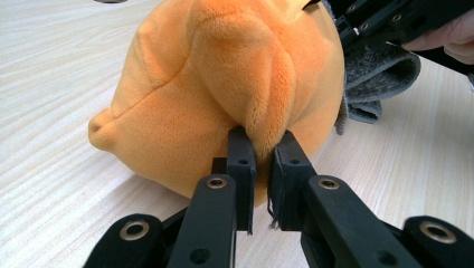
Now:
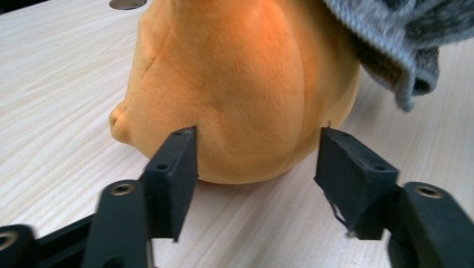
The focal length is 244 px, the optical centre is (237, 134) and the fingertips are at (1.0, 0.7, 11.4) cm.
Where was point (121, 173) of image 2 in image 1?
[91, 177]
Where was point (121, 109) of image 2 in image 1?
[108, 118]
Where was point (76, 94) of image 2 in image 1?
[44, 87]
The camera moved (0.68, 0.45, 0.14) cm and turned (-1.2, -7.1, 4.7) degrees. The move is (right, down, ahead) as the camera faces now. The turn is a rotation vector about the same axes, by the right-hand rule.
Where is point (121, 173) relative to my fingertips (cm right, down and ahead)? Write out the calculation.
Match in image 1: (91, 177)
Lens distortion: small
Corrected for the turn = (91, 177) rotated by (1.2, 7.1, -4.7) degrees = (133, 179)
Disparity in x = 133 - 121 = 12 px
Pixels from centre = 133 - 237 = -104 px
Depth = (focal length · move right - pixels from centre · move ahead) / disparity = (244 · 0.68 - (-104) · 0.14) / 12 = (165.92 - (-14.56)) / 12 = 180.48 / 12 = 15.0 cm
Right of the camera = (x - centre x) · depth / focal length = (121 - 237) · 15.0 / 244 = -7.1 cm
Down from the camera = (y - centre y) · depth / focal length = (173 - 134) · 15.0 / 244 = 2.4 cm
From the fingertips = (right, down, depth) - fingertips = (-7.1, 2.4, 15.0) - (1.0, 0.7, 11.4) = (-8.1, 1.7, 3.6) cm
Between the fingers? no
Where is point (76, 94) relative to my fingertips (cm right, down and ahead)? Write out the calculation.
Match in image 1: (44, 87)
Lens distortion: small
Corrected for the turn = (44, 87) rotated by (1.2, 7.1, -4.7) degrees = (85, 99)
Disparity in x = 85 - 76 = 9 px, too small to triangulate
Depth ≈ 20.8 cm
Right of the camera ≈ -13.9 cm
Down from the camera ≈ -3.4 cm
From the fingertips = (right, down, depth) - fingertips = (-13.9, -3.4, 20.8) - (1.0, 0.7, 11.4) = (-14.9, -4.1, 9.4) cm
Between the fingers? no
